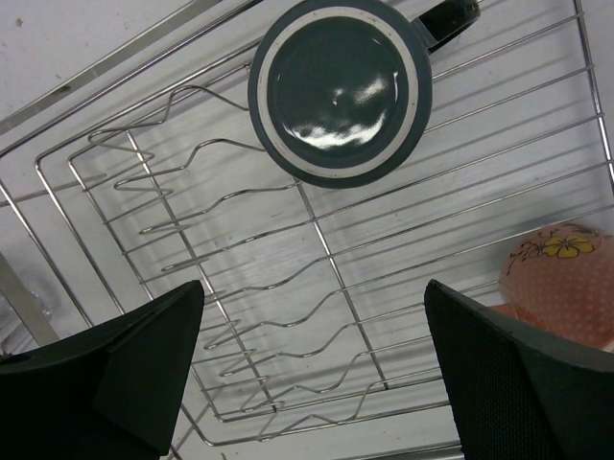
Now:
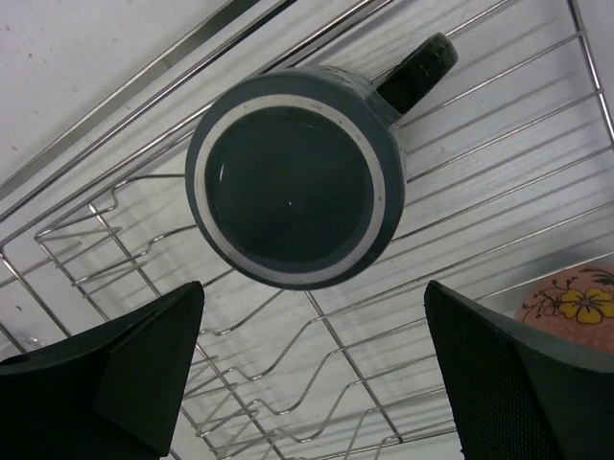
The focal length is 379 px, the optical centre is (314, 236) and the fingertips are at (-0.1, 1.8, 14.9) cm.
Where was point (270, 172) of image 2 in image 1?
[323, 74]
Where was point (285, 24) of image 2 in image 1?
out of view
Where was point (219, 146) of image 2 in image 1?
[285, 47]
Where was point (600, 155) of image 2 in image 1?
[585, 128]
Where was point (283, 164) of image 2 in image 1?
[336, 68]
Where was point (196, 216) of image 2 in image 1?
[253, 108]
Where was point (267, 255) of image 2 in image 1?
[309, 148]
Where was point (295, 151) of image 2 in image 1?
[348, 57]
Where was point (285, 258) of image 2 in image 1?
[324, 153]
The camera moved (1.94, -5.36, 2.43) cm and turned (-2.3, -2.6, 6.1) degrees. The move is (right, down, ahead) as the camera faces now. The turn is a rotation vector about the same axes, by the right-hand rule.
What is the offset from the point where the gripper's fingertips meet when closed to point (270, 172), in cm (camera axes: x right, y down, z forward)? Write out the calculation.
Same point in image 1: (323, 74)
Lens distortion: small
Without the rotation = (323, 74) rotated by (2.3, 2.6, -6.1) degrees = (322, 55)
Shift in y = 55 - 172 = -117 px
Pixels from centre = 55 - 236 = -181 px
Depth = (focal length × move down - pixels from centre × move ahead) / shift = (379 × (-5.36) - (-181) × 2.43) / (-117) = (-2031.44 - (-439.83)) / (-117) = -1591.61 / (-117) = 13.6 cm
Right of the camera = (x - centre x) × depth / focal length = (270 - 314) × 13.6 / 379 = -1.6 cm
Down from the camera = (y - centre y) × depth / focal length = (172 - 236) × 13.6 / 379 = -2.3 cm
Offset = (right, down, depth) - fingertips = (-1.6, -2.3, 13.6) - (-0.1, 1.8, 14.9) = (-1.5, -4.1, -1.3) cm
Between the fingers? no
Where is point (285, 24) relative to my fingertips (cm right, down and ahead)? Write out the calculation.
Same point in image 1: out of view, so can't triangulate
Estimated depth ≈ 21.6 cm
Right of the camera = (x - centre x) × depth / focal length = (285 - 314) × 21.6 / 379 = -1.7 cm
Down from the camera = (y - centre y) × depth / focal length = (24 - 236) × 21.6 / 379 = -12.1 cm
Offset = (right, down, depth) - fingertips = (-1.7, -12.1, 21.6) - (-0.1, 1.8, 14.9) = (-1.6, -13.9, 6.7) cm
Between the fingers? no
